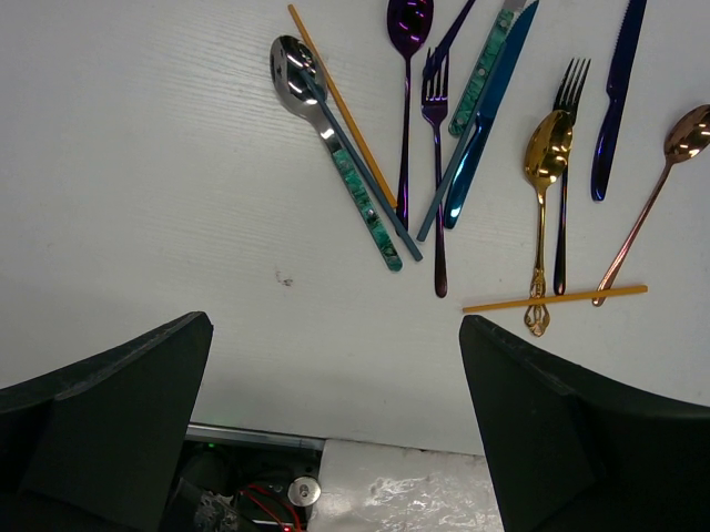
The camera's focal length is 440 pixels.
The purple spoon at (411, 21) is located 11.8 inches from the end effector's fingertips.
The purple fork at (435, 88) lies to the gripper's right.
Seen from the wrist camera, the silver spoon at (292, 55) is offset from the fingertips by 1.6 inches left.
